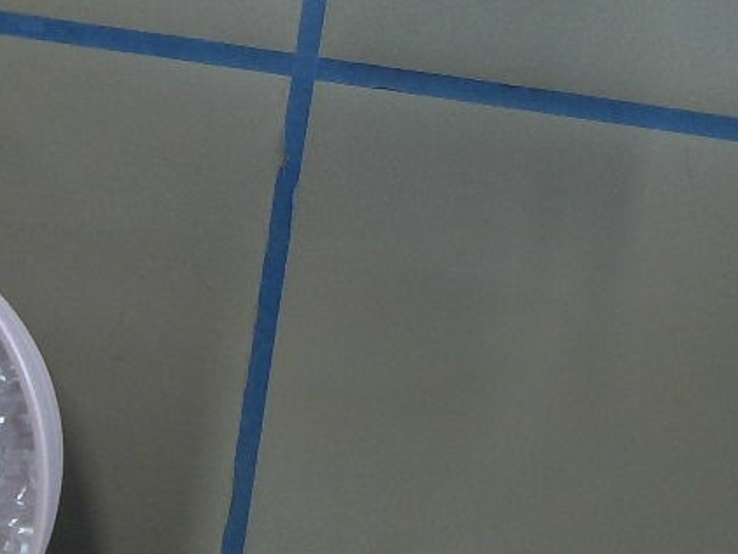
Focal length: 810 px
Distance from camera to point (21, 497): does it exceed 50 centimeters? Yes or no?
No.
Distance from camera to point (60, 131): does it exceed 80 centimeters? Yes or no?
No.
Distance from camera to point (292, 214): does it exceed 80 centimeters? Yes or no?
No.
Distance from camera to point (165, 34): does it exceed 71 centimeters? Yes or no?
No.
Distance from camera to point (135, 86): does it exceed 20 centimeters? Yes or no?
Yes.
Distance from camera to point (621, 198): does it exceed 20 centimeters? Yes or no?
Yes.
